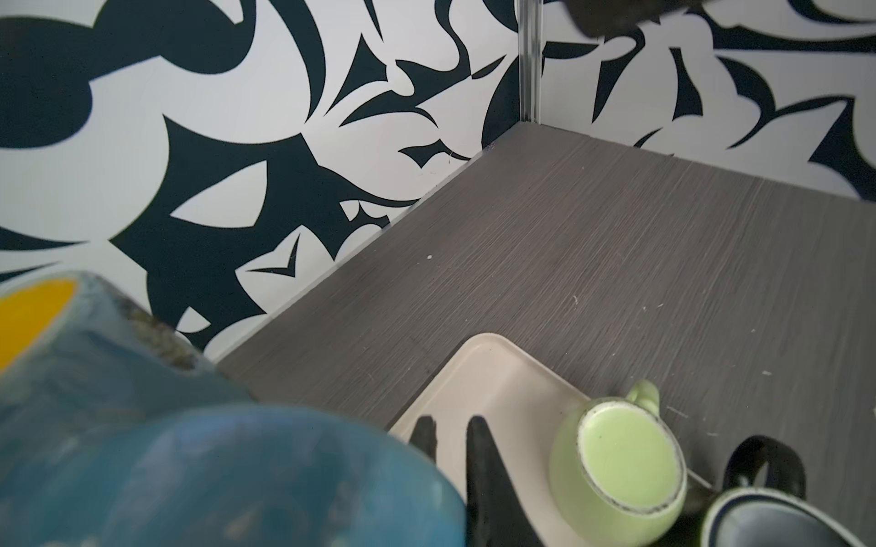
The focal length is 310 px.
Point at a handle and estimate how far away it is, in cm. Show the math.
Location: (758, 451)
Opposite edges: (729, 460), (804, 470)
Apparent size = √((804 − 729)² + (470 − 460)²) = 76 px
True size ≈ 5.0 cm
Depth = focal length × true size / apparent size = 310 × 5.0 / 76 = 20.4 cm
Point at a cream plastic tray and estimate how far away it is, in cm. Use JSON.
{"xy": [491, 382], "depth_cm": 32.6}
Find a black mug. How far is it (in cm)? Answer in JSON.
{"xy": [753, 515], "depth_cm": 16.1}
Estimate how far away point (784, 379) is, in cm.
28.1
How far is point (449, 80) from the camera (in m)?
0.55
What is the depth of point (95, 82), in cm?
27.7
